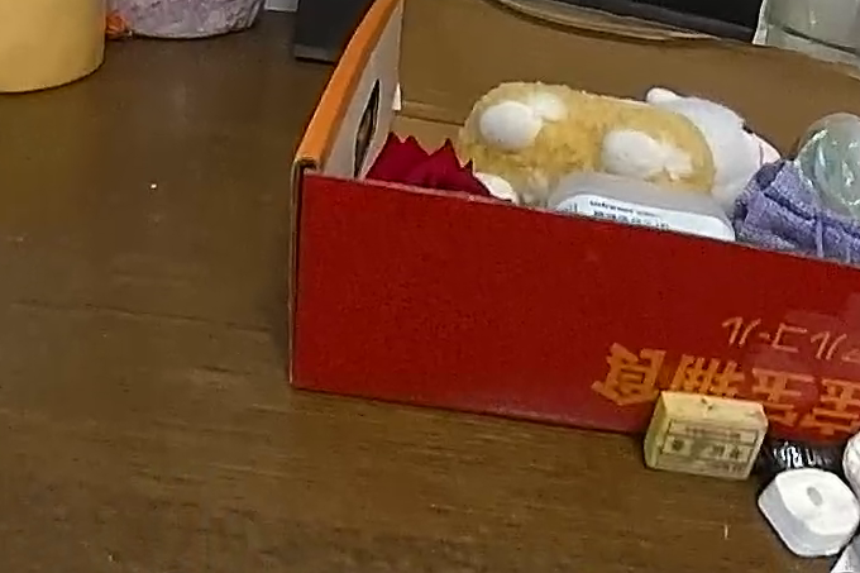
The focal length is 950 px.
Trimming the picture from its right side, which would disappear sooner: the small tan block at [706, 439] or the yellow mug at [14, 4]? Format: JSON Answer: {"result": "the small tan block"}
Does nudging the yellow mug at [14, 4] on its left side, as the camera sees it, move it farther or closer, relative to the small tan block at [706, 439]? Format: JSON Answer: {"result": "closer"}
